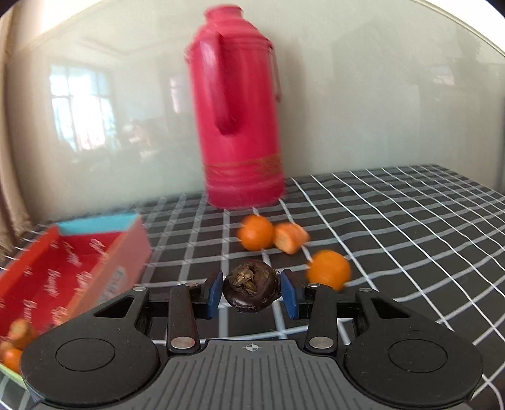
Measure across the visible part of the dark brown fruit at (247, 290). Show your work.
Actual size ≈ 3.1 cm
Endpoints: (231, 304), (272, 269)
Size in pixels = √((272 - 231)² + (304 - 269)²) = 54 px
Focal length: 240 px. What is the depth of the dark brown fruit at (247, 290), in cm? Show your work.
Depth = focal length · actual size / size in pixels = 240 · 3.1 / 54 = 13.8 cm
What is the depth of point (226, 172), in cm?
36.5
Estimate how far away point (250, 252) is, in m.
0.271
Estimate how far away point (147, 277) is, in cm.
24.4
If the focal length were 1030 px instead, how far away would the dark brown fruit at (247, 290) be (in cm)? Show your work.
Depth = focal length · actual size / size in pixels = 1030 · 3.1 / 54 = 59.1 cm
